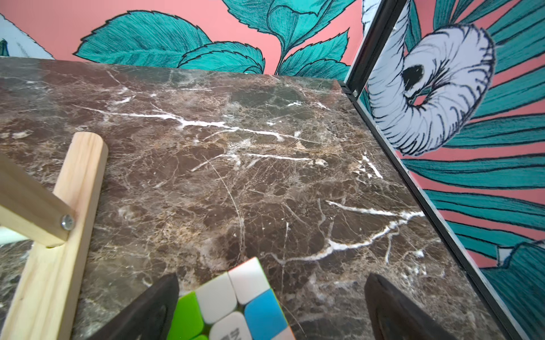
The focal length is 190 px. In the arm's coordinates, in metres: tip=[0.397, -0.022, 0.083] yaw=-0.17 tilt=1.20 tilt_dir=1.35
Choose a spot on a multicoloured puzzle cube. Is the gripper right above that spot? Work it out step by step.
Multicoloured puzzle cube: at (231, 309)
Spot straight below the gripper: (267, 290)
Error right in the picture ~ -0.019 m
Error up in the picture ~ -0.008 m
Picture right, in the arm's axes = (cos(yaw), sin(yaw)) = (cos(-0.17), sin(-0.17)) = (0.986, -0.169)
Picture up, in the arm's axes = (-sin(yaw), cos(yaw)) = (0.169, 0.986)
Move = error right * picture right + error up * picture up = -0.019 * (0.986, -0.169) + (-0.008) * (0.169, 0.986) = (-0.020, -0.005) m
Target = tip + move = (0.397, -0.022) + (-0.020, -0.005) = (0.377, -0.027) m
Distance to move = sqrt((-0.020)**2 + (-0.005)**2) = 0.021 m
Lined up (within 0.02 m)? 0.021 >= 0.02, so no
